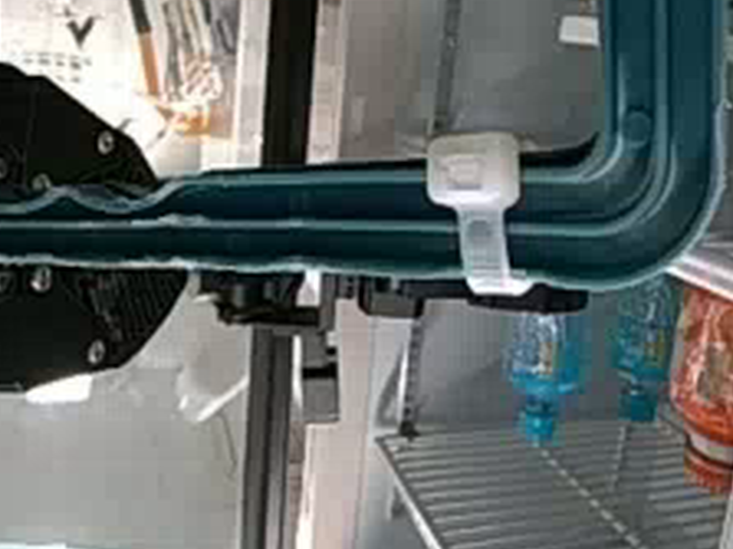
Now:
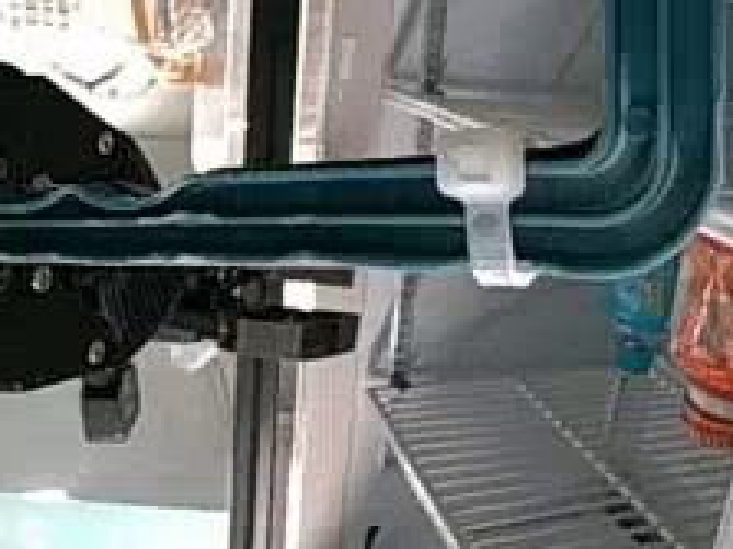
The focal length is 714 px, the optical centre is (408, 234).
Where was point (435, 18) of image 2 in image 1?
[443, 72]
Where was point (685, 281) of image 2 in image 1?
[683, 329]
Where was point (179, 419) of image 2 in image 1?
[187, 468]
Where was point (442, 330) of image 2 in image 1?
[449, 381]
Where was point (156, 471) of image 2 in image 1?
[163, 522]
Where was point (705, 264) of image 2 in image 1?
[701, 313]
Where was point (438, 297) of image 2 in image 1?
[445, 349]
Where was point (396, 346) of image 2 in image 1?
[404, 395]
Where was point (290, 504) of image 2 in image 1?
out of view
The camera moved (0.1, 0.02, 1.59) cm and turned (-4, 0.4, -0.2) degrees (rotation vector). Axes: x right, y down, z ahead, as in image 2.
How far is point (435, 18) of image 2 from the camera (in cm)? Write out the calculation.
Same point in image 1: (443, 72)
Lens distortion: small
With the camera's turn undone = (443, 72) rotated by (4, -0.4, 0.2) degrees = (439, 19)
Parallax in x = 439 - 435 = 4 px, too small to triangulate
Depth ~ 60.5 cm
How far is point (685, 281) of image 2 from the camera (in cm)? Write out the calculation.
Same point in image 1: (683, 329)
Lens distortion: small
With the camera's turn undone = (683, 329) rotated by (4, -0.4, 0.2) degrees = (675, 279)
Parallax in x = 675 - 685 = -10 px
Pixels from centre = 675 - 408 = 267 px
Depth = (focal length * move right - pixels from centre * move ahead) / parallax = (714 * 0.1 - 267 * 1.59) / (-10) = (71.4 - 424.53) / (-10) = -353.13 / (-10) = 35.3 cm
